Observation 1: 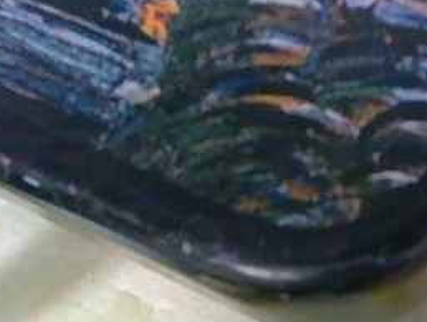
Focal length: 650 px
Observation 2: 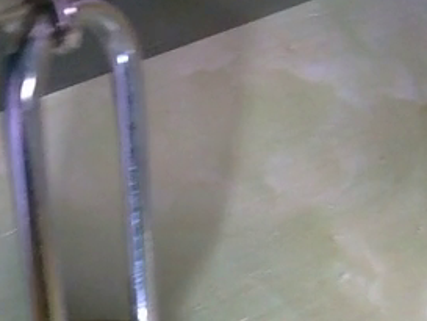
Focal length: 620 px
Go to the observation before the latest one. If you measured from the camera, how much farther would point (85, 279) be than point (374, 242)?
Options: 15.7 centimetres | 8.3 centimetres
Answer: 8.3 centimetres
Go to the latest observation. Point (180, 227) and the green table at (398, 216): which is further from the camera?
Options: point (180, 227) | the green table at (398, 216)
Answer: the green table at (398, 216)
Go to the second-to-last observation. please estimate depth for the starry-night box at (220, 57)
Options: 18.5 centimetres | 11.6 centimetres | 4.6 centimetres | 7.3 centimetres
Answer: 7.3 centimetres
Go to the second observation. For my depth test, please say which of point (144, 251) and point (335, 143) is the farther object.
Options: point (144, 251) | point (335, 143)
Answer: point (335, 143)
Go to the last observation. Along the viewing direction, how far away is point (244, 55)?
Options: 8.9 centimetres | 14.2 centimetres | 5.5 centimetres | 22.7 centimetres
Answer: 14.2 centimetres
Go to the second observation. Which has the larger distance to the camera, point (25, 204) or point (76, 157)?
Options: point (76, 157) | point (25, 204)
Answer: point (76, 157)
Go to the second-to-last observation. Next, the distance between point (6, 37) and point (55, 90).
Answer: 1.1 centimetres
